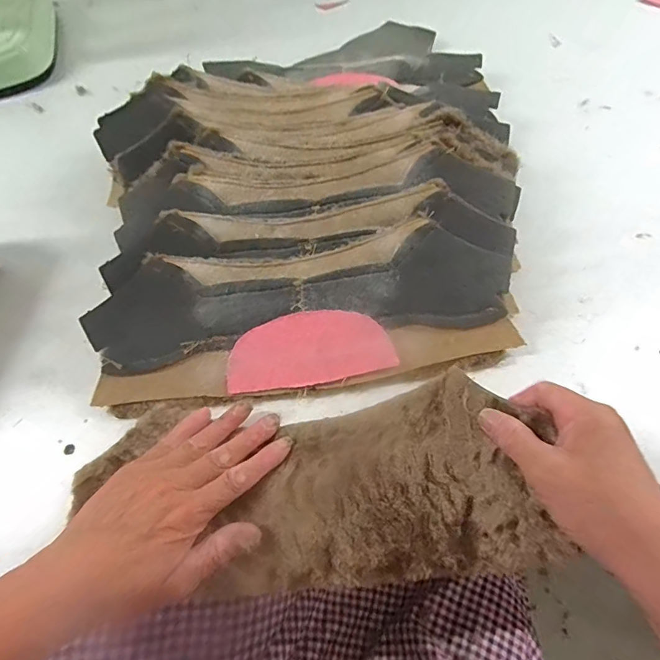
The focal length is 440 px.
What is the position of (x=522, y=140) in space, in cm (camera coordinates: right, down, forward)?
(22.9, -22.6, 52.0)

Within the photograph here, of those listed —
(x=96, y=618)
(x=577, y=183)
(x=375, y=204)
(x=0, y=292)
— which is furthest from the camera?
(x=577, y=183)

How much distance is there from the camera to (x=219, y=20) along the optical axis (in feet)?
2.387

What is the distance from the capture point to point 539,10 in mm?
663

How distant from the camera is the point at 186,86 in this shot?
1.542 feet

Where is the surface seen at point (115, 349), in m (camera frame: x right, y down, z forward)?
(-0.175, 0.016, 0.355)

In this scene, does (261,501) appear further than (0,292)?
No

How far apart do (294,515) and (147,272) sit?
221 millimetres

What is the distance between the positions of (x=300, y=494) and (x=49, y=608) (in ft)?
0.512

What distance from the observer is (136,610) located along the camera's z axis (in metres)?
0.265

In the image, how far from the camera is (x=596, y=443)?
24.3 cm

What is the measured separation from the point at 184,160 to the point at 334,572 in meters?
0.366

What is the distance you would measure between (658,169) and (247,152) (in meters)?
0.452

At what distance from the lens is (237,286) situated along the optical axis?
14.25 inches

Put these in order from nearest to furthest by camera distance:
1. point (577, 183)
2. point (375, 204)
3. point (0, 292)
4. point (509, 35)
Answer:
point (375, 204), point (0, 292), point (577, 183), point (509, 35)

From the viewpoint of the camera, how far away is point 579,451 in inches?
9.75

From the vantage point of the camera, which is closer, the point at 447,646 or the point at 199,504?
the point at 199,504

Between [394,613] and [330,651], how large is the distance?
3.23 inches

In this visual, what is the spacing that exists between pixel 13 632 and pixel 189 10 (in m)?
0.869

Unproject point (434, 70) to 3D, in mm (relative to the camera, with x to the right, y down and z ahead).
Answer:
(132, -326, 548)

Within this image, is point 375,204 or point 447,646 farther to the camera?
point 447,646

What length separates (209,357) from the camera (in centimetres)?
36.1

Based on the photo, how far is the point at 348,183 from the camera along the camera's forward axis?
38.4cm
